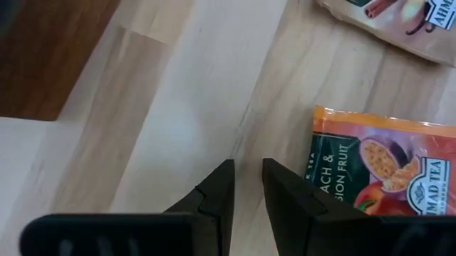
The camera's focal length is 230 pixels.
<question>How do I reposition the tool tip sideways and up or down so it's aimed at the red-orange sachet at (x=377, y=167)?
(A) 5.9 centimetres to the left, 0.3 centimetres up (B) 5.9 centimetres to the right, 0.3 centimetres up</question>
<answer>B</answer>
